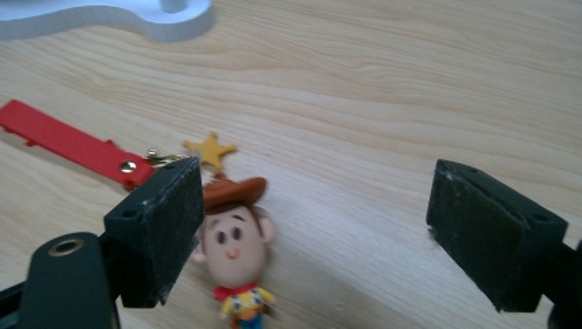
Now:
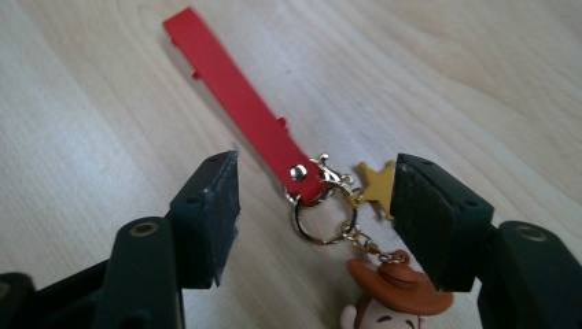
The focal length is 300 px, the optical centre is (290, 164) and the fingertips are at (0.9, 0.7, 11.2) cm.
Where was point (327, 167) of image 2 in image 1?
[157, 158]
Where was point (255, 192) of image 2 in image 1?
[100, 202]
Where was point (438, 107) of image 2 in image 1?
[238, 88]
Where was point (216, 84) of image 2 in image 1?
[49, 142]
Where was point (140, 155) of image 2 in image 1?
out of view
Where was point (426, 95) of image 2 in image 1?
[226, 85]
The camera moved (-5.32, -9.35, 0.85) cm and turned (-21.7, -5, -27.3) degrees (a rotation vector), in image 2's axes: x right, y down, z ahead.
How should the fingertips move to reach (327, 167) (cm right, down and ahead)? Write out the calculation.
Match in image 1: (157, 158)
Lens distortion: small
With the camera's turn undone = (157, 158) rotated by (21.7, 5, 27.3) degrees = (220, -18)
Shift in y = -18 - 167 = -185 px
Pixels from centre = -18 - 164 = -182 px
Depth = (focal length * move down - pixels from centre * move ahead) / shift = (300 * (-9.35) - (-182) * 0.85) / (-185) = (-2805 - (-154.7)) / (-185) = -2650.3 / (-185) = 14.3 cm
Right of the camera = (x - centre x) * depth / focal length = (327 - 290) * 14.3 / 300 = 1.8 cm
Down from the camera = (y - centre y) * depth / focal length = (167 - 164) * 14.3 / 300 = 0.1 cm
From the fingertips = (right, down, depth) - fingertips = (1.8, 0.1, 14.3) - (0.9, 0.7, 11.2) = (0.9, -0.6, 3.1) cm
Between the fingers? no
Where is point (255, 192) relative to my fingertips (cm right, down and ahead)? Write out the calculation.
Match in image 1: (100, 202)
Lens distortion: small
With the camera's turn undone = (100, 202) rotated by (21.7, 5, 27.3) degrees = (152, 2)
Shift in y = 2 - 192 = -190 px
Pixels from centre = 2 - 164 = -162 px
Depth = (focal length * move down - pixels from centre * move ahead) / shift = (300 * (-9.35) - (-162) * 0.85) / (-190) = (-2805 - (-137.7)) / (-190) = -2667.3 / (-190) = 14.0 cm
Right of the camera = (x - centre x) * depth / focal length = (255 - 290) * 14.0 / 300 = -1.6 cm
Down from the camera = (y - centre y) * depth / focal length = (192 - 164) * 14.0 / 300 = 1.3 cm
From the fingertips = (right, down, depth) - fingertips = (-1.6, 1.3, 14.0) - (0.9, 0.7, 11.2) = (-2.5, 0.6, 2.8) cm
Between the fingers? no
